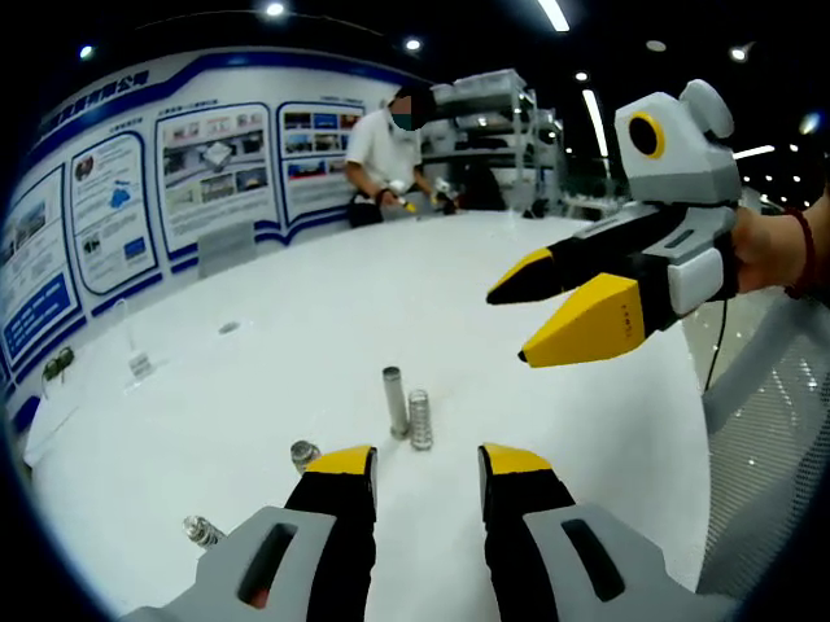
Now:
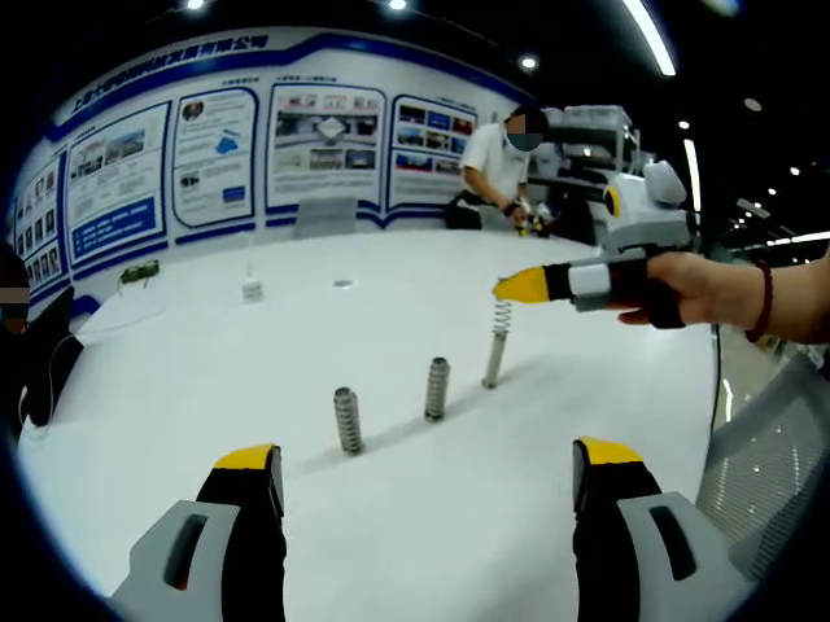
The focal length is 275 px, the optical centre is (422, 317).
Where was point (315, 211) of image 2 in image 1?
[216, 245]
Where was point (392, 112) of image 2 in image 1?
[277, 122]
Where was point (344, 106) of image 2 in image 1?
[228, 128]
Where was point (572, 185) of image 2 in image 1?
[472, 156]
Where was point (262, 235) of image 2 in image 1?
[170, 283]
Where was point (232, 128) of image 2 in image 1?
[123, 178]
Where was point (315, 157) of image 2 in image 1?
[206, 188]
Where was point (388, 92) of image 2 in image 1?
[270, 103]
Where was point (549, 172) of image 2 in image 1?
[445, 149]
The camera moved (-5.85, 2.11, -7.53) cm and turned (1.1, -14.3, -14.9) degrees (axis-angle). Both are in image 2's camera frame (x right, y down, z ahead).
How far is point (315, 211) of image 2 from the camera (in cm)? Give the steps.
In image 1: (216, 245)
Lens distortion: too large to triangulate
Estimated depth ≈ 163.0 cm
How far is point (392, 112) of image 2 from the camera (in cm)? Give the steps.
In image 1: (277, 122)
Lens distortion: too large to triangulate
Estimated depth ≈ 185.5 cm
